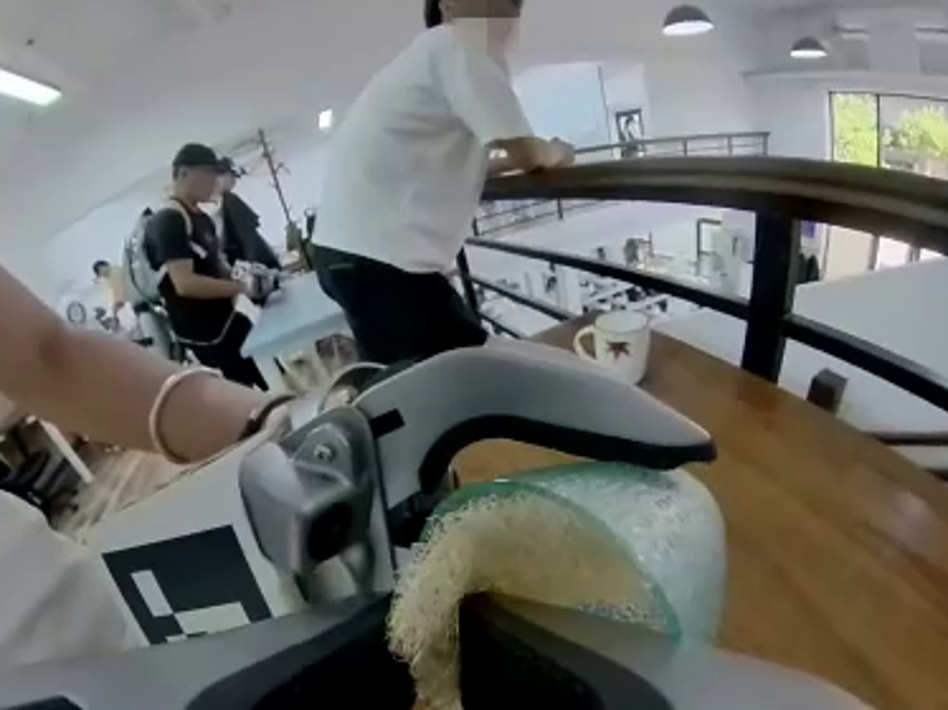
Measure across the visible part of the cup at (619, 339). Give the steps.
Actual size: about 8.7 cm
Opposite edges: (590, 325), (647, 353)
Size in the image = sqrt((647 - 590)^2 + (353 - 325)^2) = 64 px
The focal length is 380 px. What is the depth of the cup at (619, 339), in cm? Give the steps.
Distance = focal length * actual size / size in the image = 380 * 8.7 / 64 = 51.7 cm
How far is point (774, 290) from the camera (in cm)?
44.2
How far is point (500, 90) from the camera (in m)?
0.677
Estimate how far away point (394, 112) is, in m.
0.740
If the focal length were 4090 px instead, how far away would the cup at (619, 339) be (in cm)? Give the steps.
Distance = focal length * actual size / size in the image = 4090 * 8.7 / 64 = 556.0 cm
